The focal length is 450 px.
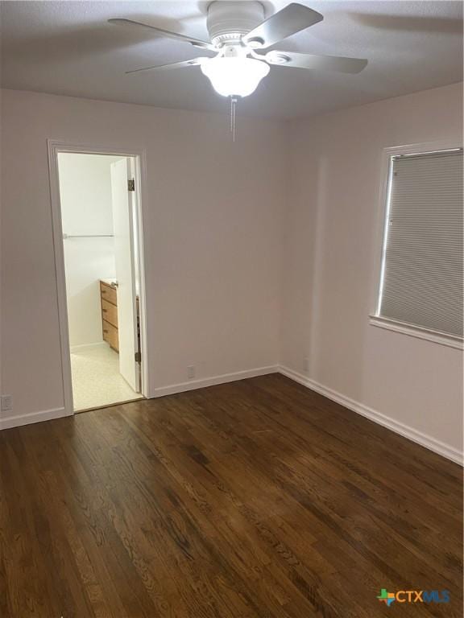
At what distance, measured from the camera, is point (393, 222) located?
3.35 m

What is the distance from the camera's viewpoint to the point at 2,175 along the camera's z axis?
3156 mm

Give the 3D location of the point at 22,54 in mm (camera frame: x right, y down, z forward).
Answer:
(-1073, -1303, 2312)

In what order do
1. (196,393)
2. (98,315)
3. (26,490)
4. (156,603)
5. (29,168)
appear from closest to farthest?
(156,603) → (26,490) → (29,168) → (196,393) → (98,315)

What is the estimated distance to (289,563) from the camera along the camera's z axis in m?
2.19

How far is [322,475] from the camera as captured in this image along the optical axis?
2.91m

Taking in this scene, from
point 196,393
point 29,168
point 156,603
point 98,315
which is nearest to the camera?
point 156,603

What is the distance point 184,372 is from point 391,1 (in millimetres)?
3221

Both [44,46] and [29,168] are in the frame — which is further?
[29,168]

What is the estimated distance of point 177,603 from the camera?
1967mm

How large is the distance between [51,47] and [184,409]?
273 centimetres

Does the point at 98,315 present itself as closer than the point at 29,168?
No

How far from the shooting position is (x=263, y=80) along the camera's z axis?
2752mm

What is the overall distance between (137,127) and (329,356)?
253cm

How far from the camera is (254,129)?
411cm

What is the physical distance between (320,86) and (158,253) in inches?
70.8

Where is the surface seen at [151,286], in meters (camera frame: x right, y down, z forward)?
(-0.69, -0.19, 3.88)

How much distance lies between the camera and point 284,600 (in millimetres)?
1986

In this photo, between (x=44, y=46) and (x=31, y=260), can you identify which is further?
(x=31, y=260)

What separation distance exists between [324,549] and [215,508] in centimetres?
64

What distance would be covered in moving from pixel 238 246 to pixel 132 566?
9.25 ft

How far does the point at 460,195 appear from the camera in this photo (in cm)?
288

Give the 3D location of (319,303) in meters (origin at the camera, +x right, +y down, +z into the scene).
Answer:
(0.80, -0.05, 4.14)
